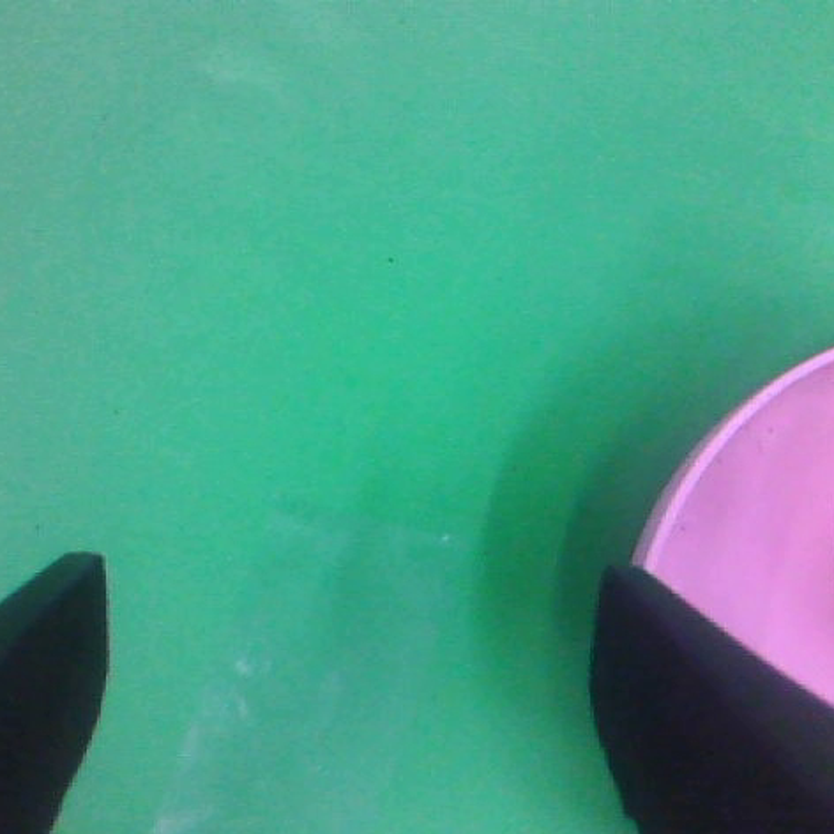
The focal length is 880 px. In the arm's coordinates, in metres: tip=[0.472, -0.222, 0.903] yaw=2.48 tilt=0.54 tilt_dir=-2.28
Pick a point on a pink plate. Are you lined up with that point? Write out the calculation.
Pink plate: at (783, 529)
Going straight down, the gripper lands at: (335, 581)
Error right in the picture ≈ 0.135 m
Error up in the picture ≈ 0.017 m
Picture right, in the arm's axes = (cos(yaw), sin(yaw)) = (cos(2.48), sin(2.48)) = (-0.789, 0.614)
Picture up, in the arm's axes = (-sin(yaw), cos(yaw)) = (-0.614, -0.789)
Move = error right · picture right + error up · picture up = 0.135 · (-0.789, 0.614) + 0.017 · (-0.614, -0.789) = (-0.117, 0.069) m
New position = tip + move = (0.472, -0.222) + (-0.117, 0.069) = (0.355, -0.153) m
Distance to move = √((-0.117)² + 0.069²) = 0.136 m
Lined up (within 0.02 m)? 0.136 ≥ 0.02, so no
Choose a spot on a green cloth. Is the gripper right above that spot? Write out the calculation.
Green cloth: at (327, 318)
Going straight down, the gripper lands at: (335, 581)
Error right in the picture ≈ -0.004 m
Error up in the picture ≈ 0.080 m
Picture right, in the arm's axes = (cos(yaw), sin(yaw)) = (cos(2.48), sin(2.48)) = (-0.789, 0.614)
Picture up, in the arm's axes = (-sin(yaw), cos(yaw)) = (-0.614, -0.789)
Move = error right · picture right + error up · picture up = -0.004 · (-0.789, 0.614) + 0.080 · (-0.614, -0.789) = (-0.046, -0.066) m
New position = tip + move = (0.472, -0.222) + (-0.046, -0.066) = (0.426, -0.288) m
Distance to move = √((-0.046)² + (-0.066)²) = 0.080 m
Lined up (within 0.02 m)? 0.080 ≥ 0.02, so no
